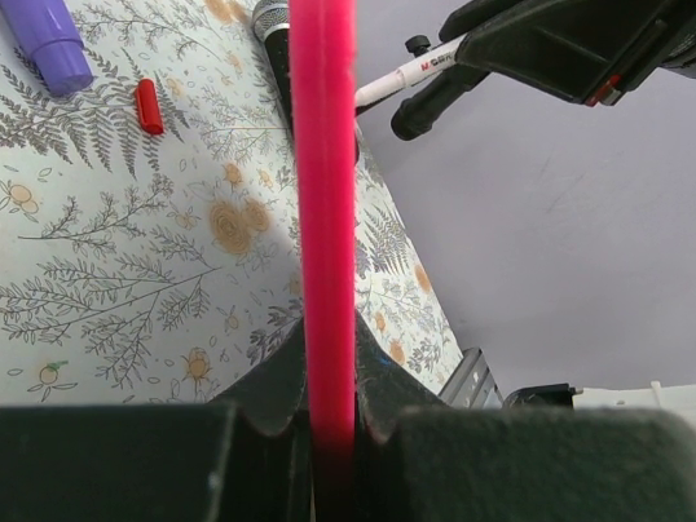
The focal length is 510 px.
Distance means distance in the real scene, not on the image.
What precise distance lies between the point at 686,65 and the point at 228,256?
1.022 feet

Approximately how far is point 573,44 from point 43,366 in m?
0.288

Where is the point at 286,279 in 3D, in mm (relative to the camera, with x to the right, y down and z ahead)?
(-51, 15, 419)

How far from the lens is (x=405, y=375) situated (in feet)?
0.310

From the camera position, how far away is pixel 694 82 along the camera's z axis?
58.9 cm

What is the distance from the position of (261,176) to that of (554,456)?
43.5 cm

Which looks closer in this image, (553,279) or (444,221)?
(553,279)

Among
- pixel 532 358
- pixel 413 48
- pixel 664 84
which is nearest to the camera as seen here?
pixel 413 48

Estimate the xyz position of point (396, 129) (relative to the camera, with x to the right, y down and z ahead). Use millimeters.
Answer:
(61, -167, 645)

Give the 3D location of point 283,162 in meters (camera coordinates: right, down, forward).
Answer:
(-0.063, -0.097, 0.496)

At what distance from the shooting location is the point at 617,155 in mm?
634

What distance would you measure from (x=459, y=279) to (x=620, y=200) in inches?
9.10

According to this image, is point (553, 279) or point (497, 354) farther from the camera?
point (497, 354)

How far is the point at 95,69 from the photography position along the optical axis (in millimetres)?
328

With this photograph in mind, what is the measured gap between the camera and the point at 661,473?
3.3cm

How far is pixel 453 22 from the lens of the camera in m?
0.231

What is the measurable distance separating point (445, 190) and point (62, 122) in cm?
53.7

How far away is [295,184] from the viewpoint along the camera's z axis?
0.497 metres

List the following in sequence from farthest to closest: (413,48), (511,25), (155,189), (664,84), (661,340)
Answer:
(661,340) > (664,84) > (413,48) > (155,189) > (511,25)

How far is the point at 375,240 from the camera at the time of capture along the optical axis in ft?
1.993

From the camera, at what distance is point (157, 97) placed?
37.0 centimetres

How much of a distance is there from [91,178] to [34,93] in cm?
5.5

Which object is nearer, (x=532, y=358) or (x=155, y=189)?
(x=155, y=189)
